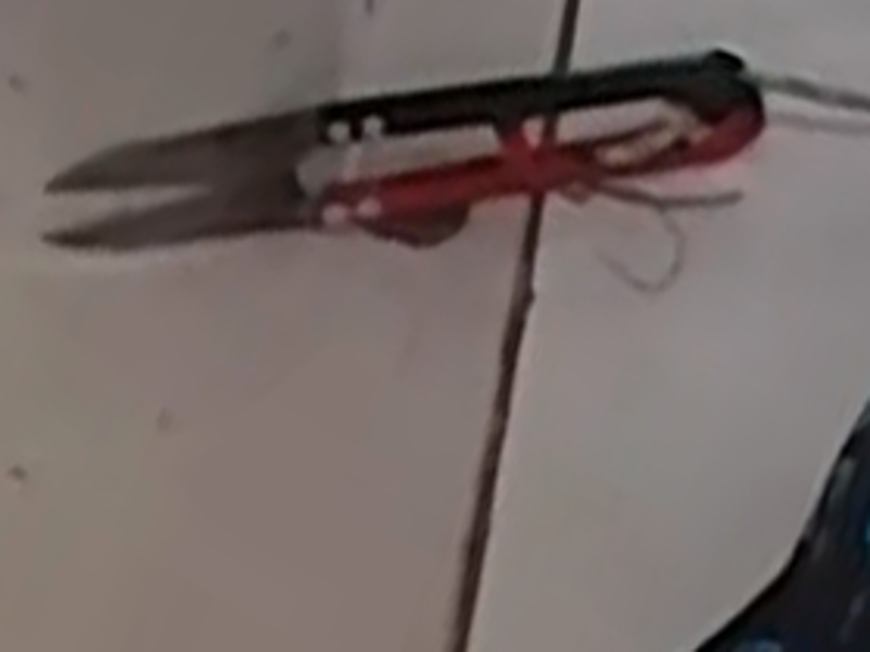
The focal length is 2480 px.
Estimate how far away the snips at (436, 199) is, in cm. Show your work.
Edge pixels: (53, 194), (766, 104)
Actual span ≈ 10.7 cm
Span in the image = √((766 − 53)² + (194 − 104)²) = 719 px
Depth = focal length × actual span / span in the image = 2480 × 10.7 / 719 = 36.9 cm
